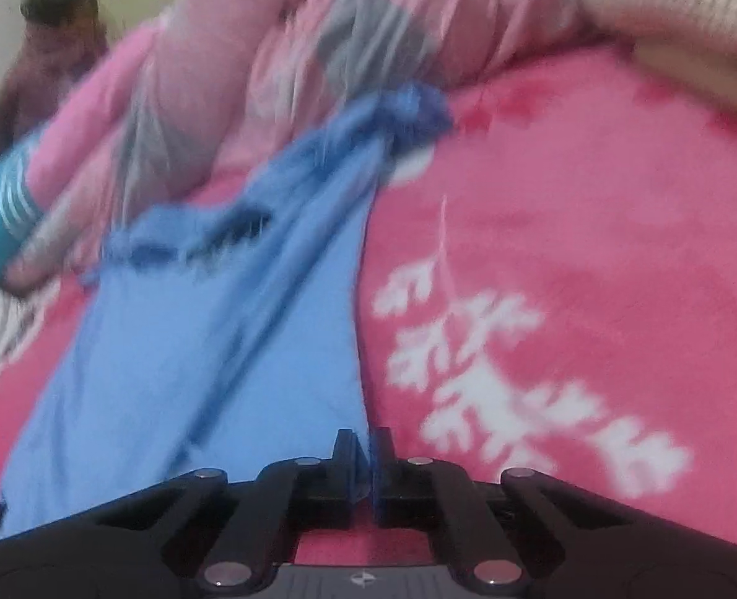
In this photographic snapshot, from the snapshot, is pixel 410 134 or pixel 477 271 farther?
pixel 410 134

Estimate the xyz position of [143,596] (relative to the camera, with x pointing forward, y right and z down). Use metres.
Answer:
(0.047, -0.030, 0.039)

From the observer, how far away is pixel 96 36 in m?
0.942

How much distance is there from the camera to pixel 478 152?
358 mm

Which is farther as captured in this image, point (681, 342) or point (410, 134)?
point (410, 134)

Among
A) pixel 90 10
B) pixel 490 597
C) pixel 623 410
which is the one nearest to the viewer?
pixel 490 597

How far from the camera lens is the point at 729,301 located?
0.158 metres

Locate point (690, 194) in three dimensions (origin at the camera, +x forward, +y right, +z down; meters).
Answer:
(0.219, 0.188, -0.065)

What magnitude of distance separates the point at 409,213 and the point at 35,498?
344mm

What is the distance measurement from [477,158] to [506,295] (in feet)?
0.567

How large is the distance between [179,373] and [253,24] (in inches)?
19.28

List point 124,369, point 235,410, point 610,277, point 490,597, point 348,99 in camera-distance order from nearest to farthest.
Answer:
point 490,597 → point 610,277 → point 235,410 → point 124,369 → point 348,99

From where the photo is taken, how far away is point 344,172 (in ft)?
1.216

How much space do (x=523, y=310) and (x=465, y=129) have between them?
0.261 metres

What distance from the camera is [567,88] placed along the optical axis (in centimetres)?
39.6

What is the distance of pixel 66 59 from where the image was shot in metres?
0.865

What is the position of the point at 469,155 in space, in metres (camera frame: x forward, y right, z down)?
(0.360, 0.082, -0.117)

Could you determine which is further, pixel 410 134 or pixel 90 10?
pixel 90 10

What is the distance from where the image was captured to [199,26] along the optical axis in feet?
1.669

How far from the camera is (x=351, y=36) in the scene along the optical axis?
45.5 cm

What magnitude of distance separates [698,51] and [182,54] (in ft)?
1.878

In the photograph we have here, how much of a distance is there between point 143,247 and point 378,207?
29.0 cm

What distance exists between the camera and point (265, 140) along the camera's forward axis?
540 mm
